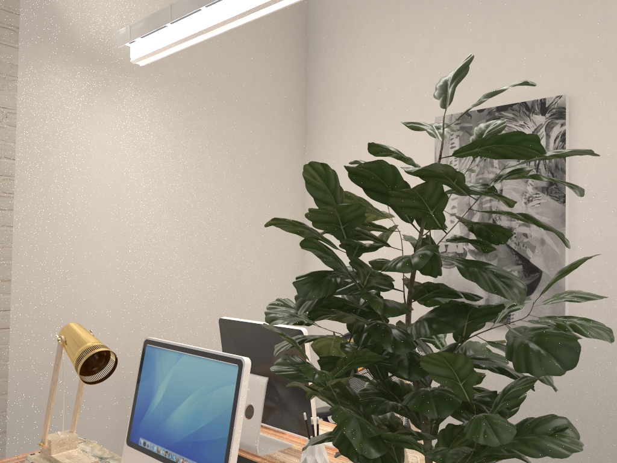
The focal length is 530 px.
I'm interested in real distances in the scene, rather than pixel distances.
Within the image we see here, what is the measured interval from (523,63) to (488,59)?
0.21m

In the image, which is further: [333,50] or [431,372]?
[333,50]

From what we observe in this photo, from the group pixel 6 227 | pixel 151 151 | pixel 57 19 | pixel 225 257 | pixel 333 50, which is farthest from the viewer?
pixel 333 50

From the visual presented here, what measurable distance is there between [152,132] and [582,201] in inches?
90.6

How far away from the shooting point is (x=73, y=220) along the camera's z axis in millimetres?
2644

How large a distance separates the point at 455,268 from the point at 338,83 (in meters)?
1.56

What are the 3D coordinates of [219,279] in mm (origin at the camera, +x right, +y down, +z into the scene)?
(-554, 247, 3328)

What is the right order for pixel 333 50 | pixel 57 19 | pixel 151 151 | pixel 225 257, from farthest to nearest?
1. pixel 333 50
2. pixel 225 257
3. pixel 151 151
4. pixel 57 19

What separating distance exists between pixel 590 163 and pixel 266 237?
1983 mm

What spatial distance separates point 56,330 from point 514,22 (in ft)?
9.43

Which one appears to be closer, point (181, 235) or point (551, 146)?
point (551, 146)

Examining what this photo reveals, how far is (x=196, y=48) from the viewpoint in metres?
3.21

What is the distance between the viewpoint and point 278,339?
6.57 ft

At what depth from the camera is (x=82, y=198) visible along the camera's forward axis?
105 inches

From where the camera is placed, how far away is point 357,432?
0.64m

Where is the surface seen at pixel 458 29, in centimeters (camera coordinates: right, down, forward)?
(89, -124, 315)

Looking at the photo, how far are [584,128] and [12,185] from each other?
2.76m

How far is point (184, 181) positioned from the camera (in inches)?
124

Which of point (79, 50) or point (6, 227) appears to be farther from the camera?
point (79, 50)

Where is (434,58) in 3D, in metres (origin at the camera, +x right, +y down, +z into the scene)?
(0.77, -1.10, 3.25)

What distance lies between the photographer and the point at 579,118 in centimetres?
269

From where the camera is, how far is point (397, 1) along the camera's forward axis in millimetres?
3440

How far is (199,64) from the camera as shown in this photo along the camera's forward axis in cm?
322
